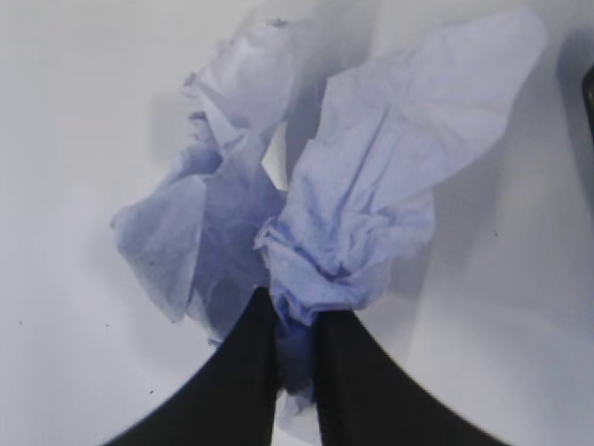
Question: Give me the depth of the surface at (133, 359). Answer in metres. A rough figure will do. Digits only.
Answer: 0.20

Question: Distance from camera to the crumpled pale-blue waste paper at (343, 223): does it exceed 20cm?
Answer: No

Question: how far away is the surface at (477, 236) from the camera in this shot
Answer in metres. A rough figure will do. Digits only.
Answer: 0.14

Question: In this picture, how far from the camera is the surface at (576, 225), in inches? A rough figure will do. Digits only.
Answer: 5

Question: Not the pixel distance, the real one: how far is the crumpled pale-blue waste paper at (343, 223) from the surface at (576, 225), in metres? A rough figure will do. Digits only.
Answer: 0.07

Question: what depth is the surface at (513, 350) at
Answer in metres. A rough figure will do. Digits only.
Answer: 0.14

